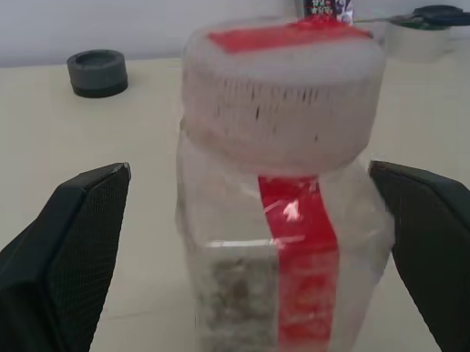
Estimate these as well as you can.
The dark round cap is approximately 60 millimeters in width.
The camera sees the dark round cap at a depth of 390 millimeters.
